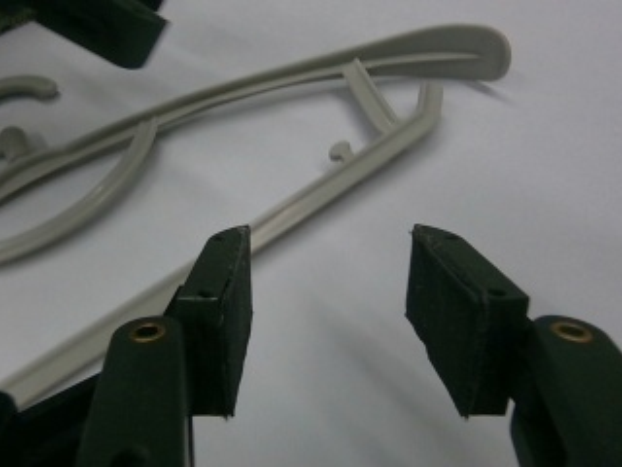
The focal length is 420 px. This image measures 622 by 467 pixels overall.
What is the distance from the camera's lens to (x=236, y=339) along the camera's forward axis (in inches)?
3.16

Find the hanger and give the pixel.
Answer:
(269, 84)

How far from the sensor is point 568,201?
17.0cm

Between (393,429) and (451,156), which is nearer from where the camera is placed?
(393,429)

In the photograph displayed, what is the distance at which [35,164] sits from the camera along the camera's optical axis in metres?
0.19

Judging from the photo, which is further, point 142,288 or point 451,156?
point 451,156

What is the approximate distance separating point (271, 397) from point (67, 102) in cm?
19.9

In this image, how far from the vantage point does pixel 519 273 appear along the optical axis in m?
0.15

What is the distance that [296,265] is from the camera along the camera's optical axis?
15.9 centimetres

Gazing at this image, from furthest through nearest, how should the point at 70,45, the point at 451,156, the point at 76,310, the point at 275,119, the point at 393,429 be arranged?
the point at 70,45 → the point at 275,119 → the point at 451,156 → the point at 76,310 → the point at 393,429

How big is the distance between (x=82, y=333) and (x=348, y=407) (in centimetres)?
9.6

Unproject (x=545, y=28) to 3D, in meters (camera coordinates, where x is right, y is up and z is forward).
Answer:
(0.130, 0.114, 0.239)

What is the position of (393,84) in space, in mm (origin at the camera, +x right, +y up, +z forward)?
(42, 76, 218)

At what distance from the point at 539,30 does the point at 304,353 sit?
22.3cm

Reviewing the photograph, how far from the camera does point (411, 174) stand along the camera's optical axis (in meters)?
0.18

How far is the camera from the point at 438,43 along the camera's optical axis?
0.21 m

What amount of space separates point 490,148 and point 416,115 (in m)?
0.04

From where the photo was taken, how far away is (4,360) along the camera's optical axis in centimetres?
14.2
